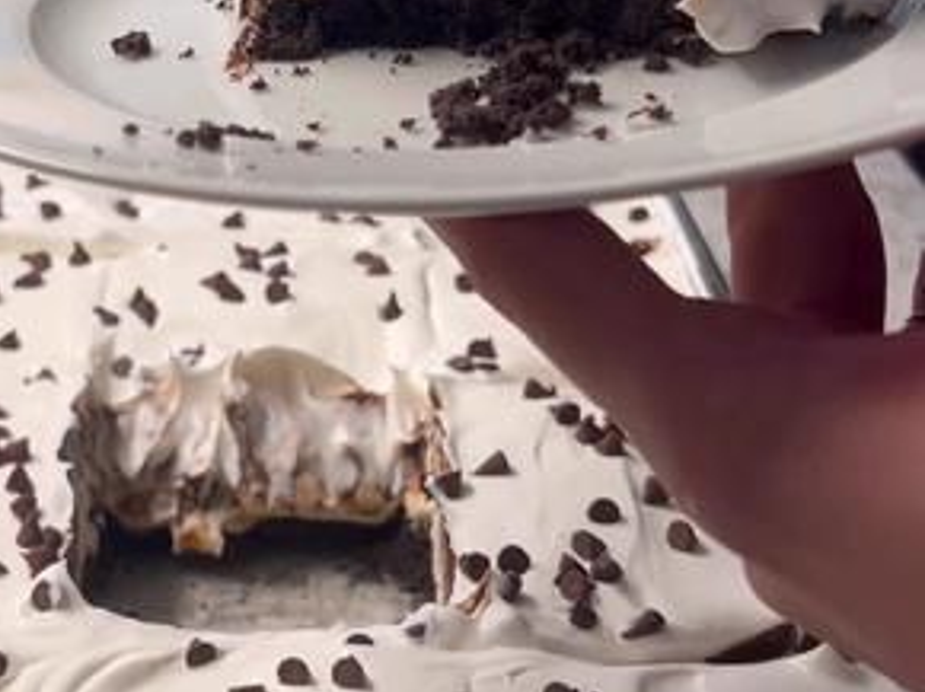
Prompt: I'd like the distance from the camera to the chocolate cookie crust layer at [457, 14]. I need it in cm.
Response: about 47.5 centimeters

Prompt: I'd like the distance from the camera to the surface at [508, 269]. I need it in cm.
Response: about 39.3 centimeters

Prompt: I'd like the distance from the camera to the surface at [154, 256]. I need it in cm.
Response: about 59.1 centimeters

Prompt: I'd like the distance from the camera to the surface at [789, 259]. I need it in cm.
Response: about 44.9 centimeters

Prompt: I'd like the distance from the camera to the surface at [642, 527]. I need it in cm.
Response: about 49.7 centimeters

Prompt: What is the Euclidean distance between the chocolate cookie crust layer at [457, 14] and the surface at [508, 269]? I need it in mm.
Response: about 93 millimeters

